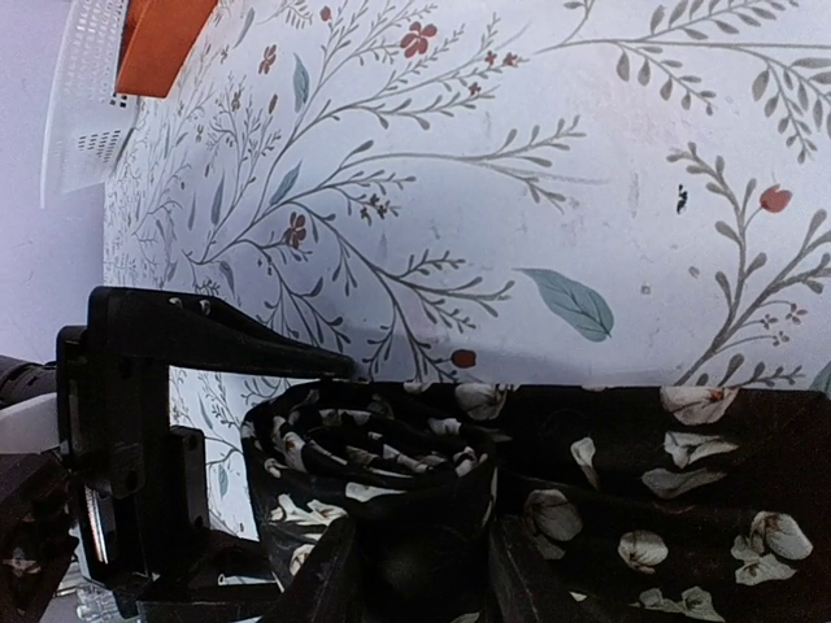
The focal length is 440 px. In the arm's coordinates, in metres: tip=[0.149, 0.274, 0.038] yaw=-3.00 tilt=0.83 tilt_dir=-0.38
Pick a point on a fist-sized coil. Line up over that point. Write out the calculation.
Fist-sized coil: pixel (375, 441)
Going straight down, the gripper lands at: (423, 535)
Gap right in the picture ≈ -0.016 m
Gap up in the picture ≈ 0.020 m
Picture right, in the arm's axes = (cos(yaw), sin(yaw)) = (cos(-3.00), sin(-3.00)) = (-0.990, -0.141)
Picture up, in the arm's axes = (-sin(yaw), cos(yaw)) = (0.141, -0.990)
Move = gap right × picture right + gap up × picture up = -0.016 × (-0.990, -0.141) + 0.020 × (0.141, -0.990) = (0.019, -0.018) m
Goal = tip + move = (0.149, 0.274) + (0.019, -0.018) = (0.168, 0.256) m
Distance to move = √(0.019² + (-0.018)²) = 0.026 m
Lined up already (within 0.02 m)? 0.026 ≥ 0.02, so no
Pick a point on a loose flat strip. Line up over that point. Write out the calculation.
Loose flat strip: pixel (674, 479)
Going straight down, the gripper lands at: (423, 535)
Gap right in the picture ≈ 0.049 m
Gap up in the picture ≈ 0.018 m
Picture right, in the arm's axes = (cos(yaw), sin(yaw)) = (cos(-3.00), sin(-3.00)) = (-0.990, -0.141)
Picture up, in the arm's axes = (-sin(yaw), cos(yaw)) = (0.141, -0.990)
Move = gap right × picture right + gap up × picture up = 0.049 × (-0.990, -0.141) + 0.018 × (0.141, -0.990) = (-0.046, -0.025) m
Goal = tip + move = (0.149, 0.274) + (-0.046, -0.025) = (0.103, 0.249) m
Distance to move = √((-0.046)² + (-0.025)²) = 0.052 m
Lined up already (within 0.02 m)? 0.052 ≥ 0.02, so no
